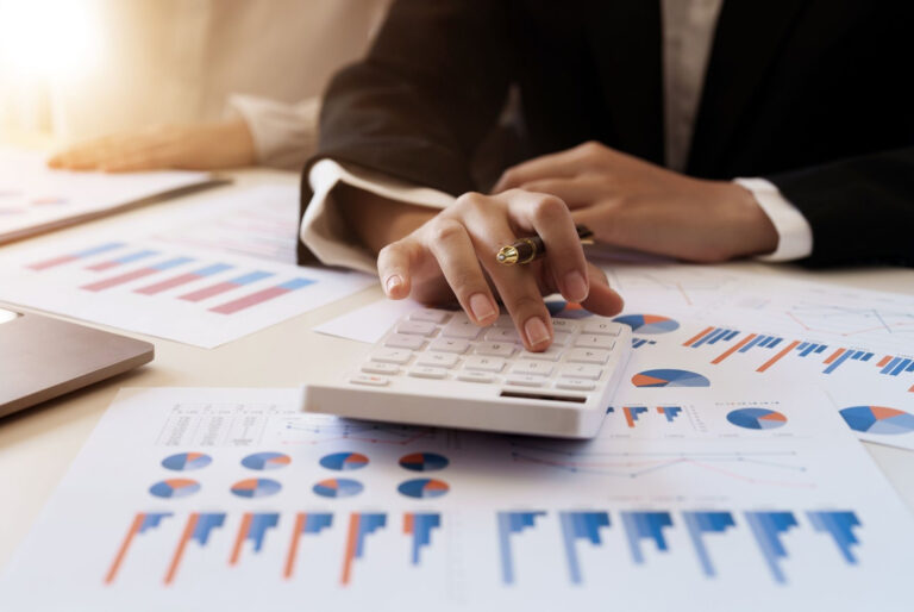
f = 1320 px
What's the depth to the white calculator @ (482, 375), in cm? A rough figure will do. About 47 centimeters.
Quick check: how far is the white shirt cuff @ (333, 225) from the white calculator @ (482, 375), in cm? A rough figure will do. About 22 centimeters.
